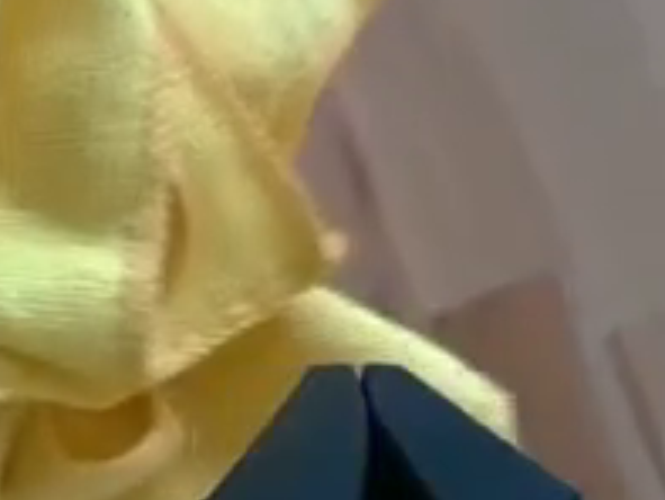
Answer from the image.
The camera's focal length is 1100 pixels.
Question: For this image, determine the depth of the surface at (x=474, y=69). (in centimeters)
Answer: About 31.7 cm.

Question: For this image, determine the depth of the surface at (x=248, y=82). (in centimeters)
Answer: About 20.1 cm.

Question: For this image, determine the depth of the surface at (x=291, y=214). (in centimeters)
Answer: About 18.8 cm.

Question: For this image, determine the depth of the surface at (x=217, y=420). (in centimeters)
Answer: About 19.6 cm.

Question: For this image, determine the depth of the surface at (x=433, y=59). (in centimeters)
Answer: About 31.6 cm.

